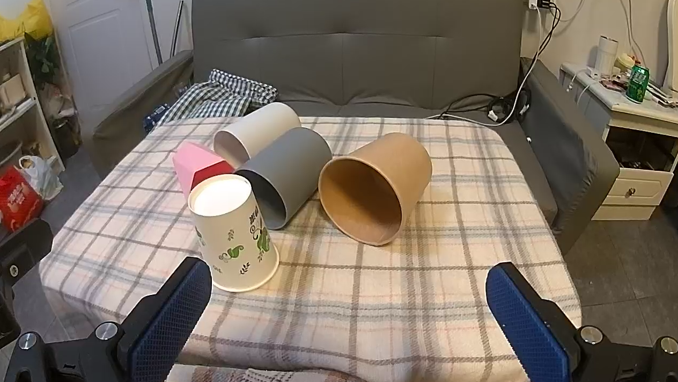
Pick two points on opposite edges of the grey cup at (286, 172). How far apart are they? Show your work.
Real span ≈ 6.5 cm
Edges: (267, 146), (307, 199)
Apparent span = √((307 − 267)² + (199 − 146)²) = 66 px
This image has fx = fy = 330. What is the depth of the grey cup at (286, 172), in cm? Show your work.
Distance from the camera = focal length × real span / apparent span = 330 × 6.5 / 66 = 32.5 cm
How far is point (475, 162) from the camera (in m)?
0.414
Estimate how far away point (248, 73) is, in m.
1.087
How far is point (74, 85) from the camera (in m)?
1.430
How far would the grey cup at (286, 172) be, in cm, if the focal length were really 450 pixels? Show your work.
Distance from the camera = focal length × real span / apparent span = 450 × 6.5 / 66 = 44.3 cm
